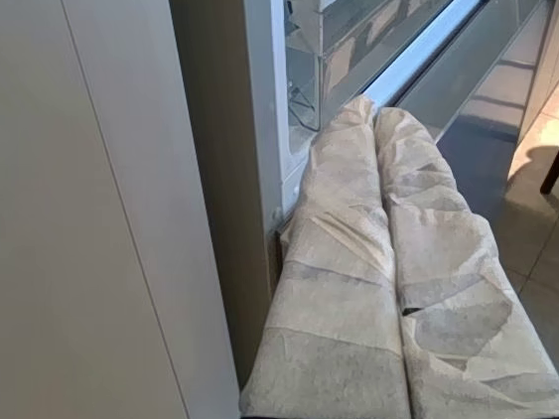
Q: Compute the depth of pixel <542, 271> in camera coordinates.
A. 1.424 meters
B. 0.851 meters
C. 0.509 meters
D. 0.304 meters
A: A.
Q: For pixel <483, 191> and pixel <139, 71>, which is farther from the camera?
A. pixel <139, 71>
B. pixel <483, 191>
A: B.
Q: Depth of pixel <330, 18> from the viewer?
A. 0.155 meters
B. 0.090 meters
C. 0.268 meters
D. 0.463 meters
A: D.
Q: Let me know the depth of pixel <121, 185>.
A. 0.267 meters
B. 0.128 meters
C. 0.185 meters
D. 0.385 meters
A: D.
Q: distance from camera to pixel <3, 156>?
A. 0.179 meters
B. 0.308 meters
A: B.
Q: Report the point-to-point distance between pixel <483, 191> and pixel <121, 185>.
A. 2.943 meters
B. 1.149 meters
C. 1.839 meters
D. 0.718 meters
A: D.
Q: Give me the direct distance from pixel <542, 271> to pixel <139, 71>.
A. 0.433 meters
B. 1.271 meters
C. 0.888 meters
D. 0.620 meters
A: B.
